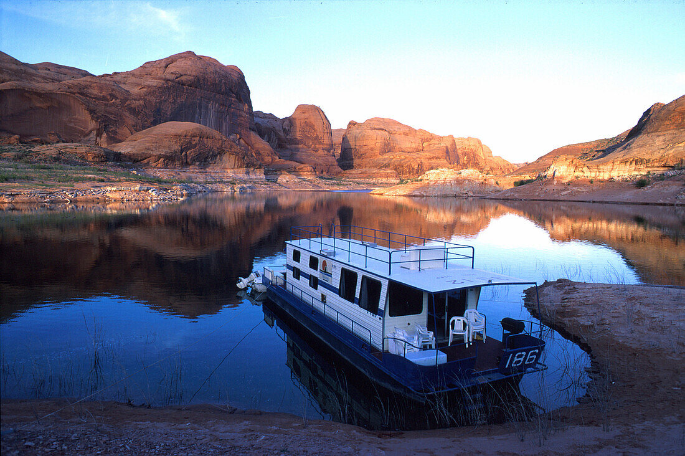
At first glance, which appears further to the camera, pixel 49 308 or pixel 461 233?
pixel 461 233

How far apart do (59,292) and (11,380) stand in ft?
30.8

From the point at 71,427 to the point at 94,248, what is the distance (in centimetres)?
2397

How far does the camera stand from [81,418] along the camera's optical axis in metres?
7.29

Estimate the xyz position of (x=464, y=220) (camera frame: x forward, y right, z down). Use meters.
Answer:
(49.53, 15.07, -0.88)

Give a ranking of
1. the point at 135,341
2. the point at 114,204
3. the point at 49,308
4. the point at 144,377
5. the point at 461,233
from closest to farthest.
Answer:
1. the point at 144,377
2. the point at 135,341
3. the point at 49,308
4. the point at 461,233
5. the point at 114,204

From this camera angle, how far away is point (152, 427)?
24.1 ft

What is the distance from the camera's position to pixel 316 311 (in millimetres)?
13906

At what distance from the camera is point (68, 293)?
1789cm

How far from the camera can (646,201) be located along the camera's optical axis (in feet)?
221

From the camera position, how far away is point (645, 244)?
99.9 ft

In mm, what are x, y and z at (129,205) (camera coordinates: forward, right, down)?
(57812, -30575, -3178)

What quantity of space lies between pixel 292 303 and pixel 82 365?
6848 millimetres

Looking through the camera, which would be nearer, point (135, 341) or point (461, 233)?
point (135, 341)

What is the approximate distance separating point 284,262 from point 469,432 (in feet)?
58.6

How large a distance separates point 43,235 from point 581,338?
36007mm

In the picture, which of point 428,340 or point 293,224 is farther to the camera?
point 293,224

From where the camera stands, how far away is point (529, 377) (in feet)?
36.1

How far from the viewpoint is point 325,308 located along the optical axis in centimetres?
1347

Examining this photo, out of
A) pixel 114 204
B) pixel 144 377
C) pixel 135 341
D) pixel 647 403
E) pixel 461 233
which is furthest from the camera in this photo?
pixel 114 204

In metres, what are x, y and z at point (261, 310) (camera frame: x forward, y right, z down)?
(17.27, -3.46, 3.54)

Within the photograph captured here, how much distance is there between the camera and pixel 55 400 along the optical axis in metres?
8.89

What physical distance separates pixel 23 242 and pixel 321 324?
26995mm
